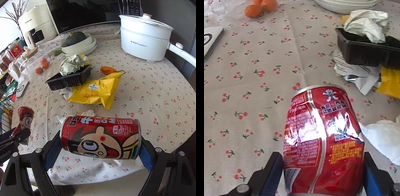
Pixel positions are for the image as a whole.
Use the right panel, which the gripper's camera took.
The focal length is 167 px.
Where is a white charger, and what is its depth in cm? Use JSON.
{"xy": [204, 44], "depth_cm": 23.9}
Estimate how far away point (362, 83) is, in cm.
23.9
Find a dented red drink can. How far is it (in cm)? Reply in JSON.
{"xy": [323, 143], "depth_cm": 9.5}
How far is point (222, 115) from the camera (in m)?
0.20
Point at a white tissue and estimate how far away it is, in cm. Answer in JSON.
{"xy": [394, 139], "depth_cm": 19.1}
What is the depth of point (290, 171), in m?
0.10
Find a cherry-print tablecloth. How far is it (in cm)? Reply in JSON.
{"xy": [240, 95], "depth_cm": 22.0}
